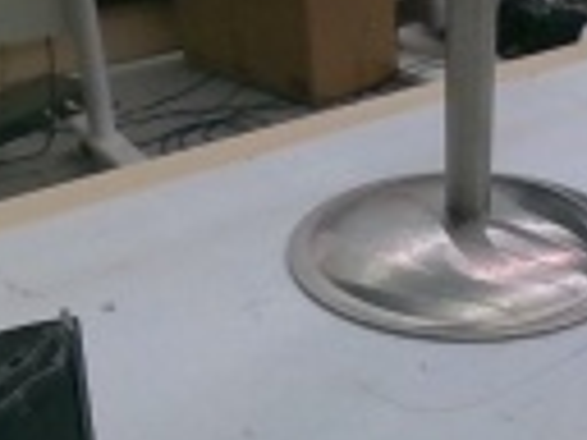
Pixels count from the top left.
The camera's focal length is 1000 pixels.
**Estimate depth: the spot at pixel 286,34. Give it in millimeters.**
About 2247 mm.

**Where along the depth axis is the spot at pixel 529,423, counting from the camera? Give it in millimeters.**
About 306 mm.

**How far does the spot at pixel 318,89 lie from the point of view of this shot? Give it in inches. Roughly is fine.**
About 89 in.

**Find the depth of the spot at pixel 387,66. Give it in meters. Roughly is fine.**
About 2.35 m.

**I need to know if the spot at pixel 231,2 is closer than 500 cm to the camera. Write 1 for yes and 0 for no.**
1

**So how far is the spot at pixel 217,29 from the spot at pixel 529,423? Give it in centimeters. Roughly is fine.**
About 222 cm.

